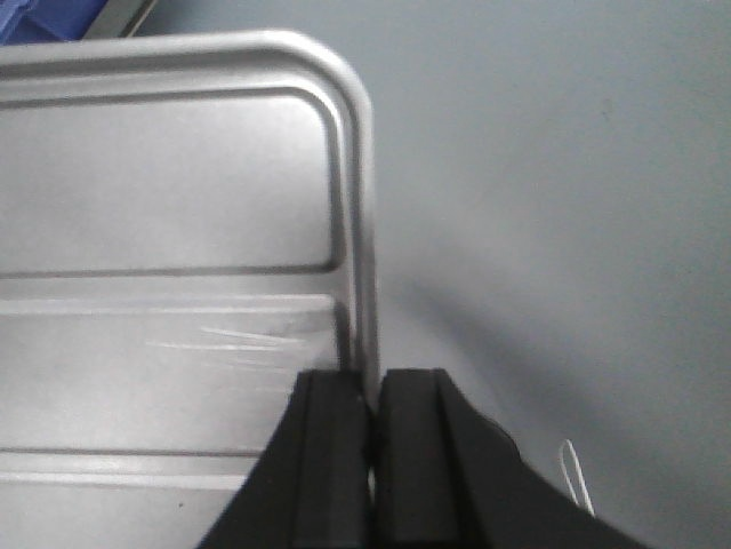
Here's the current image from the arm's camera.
Prompt: Relative to the camera, is pixel (414, 398) nearer than the tray @ (173, 321)? (Y/N)
Response: Y.

Prompt: Can you tell how far pixel (302, 378) is from the camera (cm)?
Response: Roughly 10.4 centimetres.

Prompt: From this vantage point, how far off is pixel (110, 175) (cm)?
Response: Roughly 11.6 centimetres.

Prompt: What's the camera's distance to pixel (290, 160) (cm)?
Response: Roughly 11.1 centimetres.

Prompt: Find the real distance, not the image one, between the tray @ (173, 321) and pixel (33, 318). Measure in cm.
Response: Roughly 3.2 centimetres.

Prompt: Pixel (94, 228) — depth (cm)?
Response: Roughly 12.5 centimetres.

Prompt: how far away is pixel (33, 318) from the camera in this shot
Measure in cm.
Response: Roughly 13.1 centimetres.

